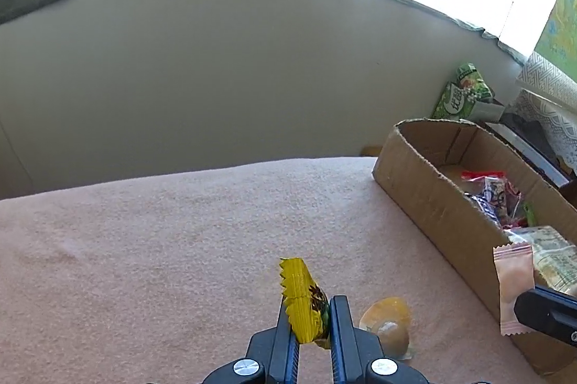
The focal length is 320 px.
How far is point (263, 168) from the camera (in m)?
0.293
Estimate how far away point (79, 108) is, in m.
0.465
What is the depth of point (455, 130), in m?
0.345
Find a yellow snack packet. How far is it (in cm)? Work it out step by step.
Position in the image: (307, 307)
Endpoints: (298, 257), (313, 340)
Span in pixels = sqrt((313 - 298)^2 + (340 - 257)^2) = 84 px
Physical span: about 2.8 cm
Distance = focal length * physical span / span in pixels = 320 * 2.8 / 84 = 10.7 cm
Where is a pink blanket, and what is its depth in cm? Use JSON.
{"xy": [63, 293], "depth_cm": 15.6}
